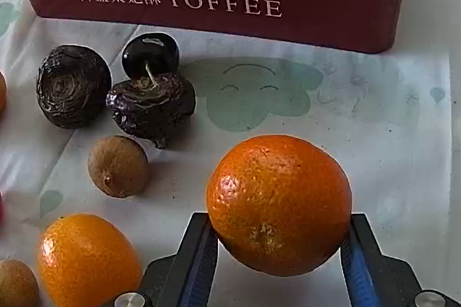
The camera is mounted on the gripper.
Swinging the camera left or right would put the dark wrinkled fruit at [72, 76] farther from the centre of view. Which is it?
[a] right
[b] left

a

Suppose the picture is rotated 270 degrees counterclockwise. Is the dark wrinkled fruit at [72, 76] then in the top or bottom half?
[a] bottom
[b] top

b

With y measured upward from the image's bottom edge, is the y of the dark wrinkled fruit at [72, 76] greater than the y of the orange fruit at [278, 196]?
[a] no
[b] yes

b

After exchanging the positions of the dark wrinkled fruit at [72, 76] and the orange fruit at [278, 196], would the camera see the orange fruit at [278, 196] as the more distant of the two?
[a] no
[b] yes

b

